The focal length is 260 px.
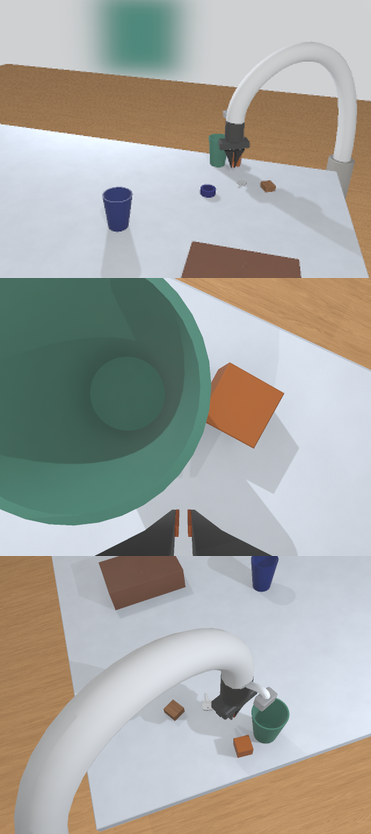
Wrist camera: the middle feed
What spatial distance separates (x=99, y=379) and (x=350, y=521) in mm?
198

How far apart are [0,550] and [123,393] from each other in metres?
0.13

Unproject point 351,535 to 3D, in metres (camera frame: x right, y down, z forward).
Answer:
(0.118, 0.084, 0.187)

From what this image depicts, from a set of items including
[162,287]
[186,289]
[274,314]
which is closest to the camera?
[162,287]

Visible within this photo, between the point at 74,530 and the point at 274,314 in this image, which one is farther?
the point at 274,314

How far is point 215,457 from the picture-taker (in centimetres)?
17.7

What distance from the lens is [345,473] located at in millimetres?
184

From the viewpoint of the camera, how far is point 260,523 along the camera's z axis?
183mm

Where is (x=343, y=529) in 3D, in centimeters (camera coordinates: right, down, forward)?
(11.1, 8.0, 18.6)

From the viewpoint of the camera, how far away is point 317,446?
0.595 feet

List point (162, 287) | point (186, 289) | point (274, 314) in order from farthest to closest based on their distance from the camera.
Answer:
point (274, 314) → point (186, 289) → point (162, 287)

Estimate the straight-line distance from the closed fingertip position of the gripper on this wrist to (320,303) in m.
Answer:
1.08

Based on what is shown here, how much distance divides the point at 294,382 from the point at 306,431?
0.03 meters

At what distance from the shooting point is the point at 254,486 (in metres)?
0.18

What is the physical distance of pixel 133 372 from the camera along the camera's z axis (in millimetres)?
167

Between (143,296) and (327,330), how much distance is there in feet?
3.60

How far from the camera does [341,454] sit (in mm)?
183

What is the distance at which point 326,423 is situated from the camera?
18.1 cm

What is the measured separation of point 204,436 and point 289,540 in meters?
0.10

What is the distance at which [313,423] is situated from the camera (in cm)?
18.0

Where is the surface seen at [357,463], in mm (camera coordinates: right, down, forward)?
(120, 32, 184)

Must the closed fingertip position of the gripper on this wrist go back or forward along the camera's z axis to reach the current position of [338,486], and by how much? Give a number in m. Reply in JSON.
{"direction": "forward", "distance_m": 0.027}

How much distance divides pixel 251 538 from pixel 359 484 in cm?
8.5

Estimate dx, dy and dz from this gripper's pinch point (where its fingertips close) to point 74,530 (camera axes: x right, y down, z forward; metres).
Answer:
(-0.072, 0.017, 0.018)

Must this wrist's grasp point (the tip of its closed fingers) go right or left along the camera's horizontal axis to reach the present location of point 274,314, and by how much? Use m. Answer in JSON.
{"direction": "right", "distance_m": 0.329}
